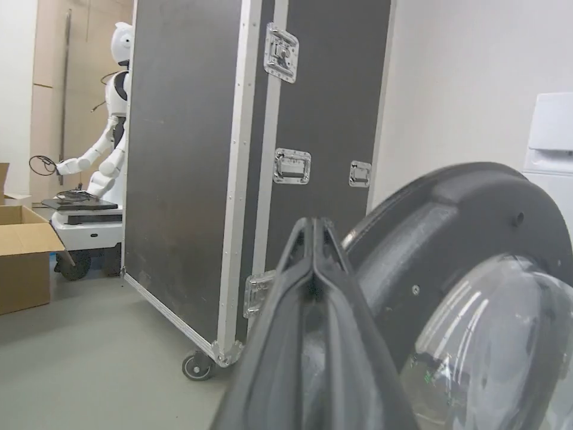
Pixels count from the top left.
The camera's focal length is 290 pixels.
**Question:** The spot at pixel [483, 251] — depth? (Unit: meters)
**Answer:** The depth is 0.252 m.

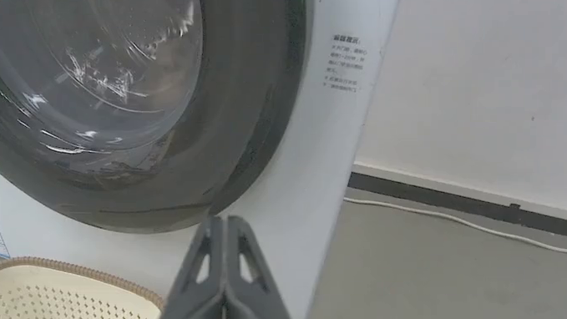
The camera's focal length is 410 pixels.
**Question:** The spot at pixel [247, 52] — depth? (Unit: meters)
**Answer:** The depth is 0.344 m.

